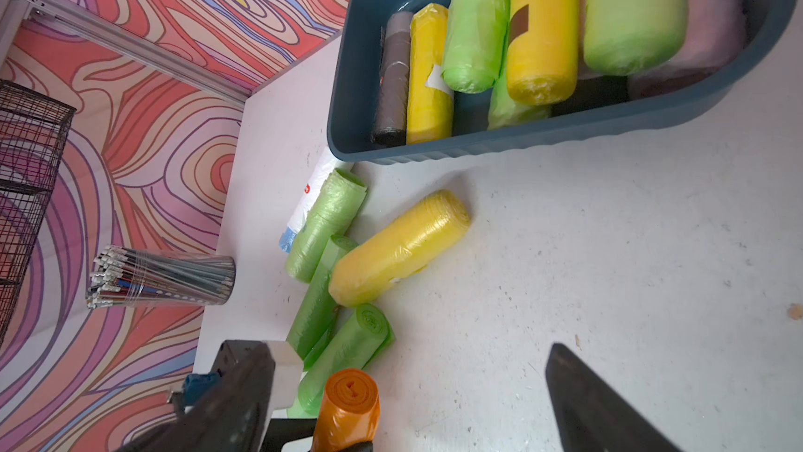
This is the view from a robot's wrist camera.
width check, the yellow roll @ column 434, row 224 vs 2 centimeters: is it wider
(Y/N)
Y
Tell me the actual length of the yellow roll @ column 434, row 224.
16.4 centimeters
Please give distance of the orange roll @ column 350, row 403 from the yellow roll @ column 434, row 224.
14.6 centimeters
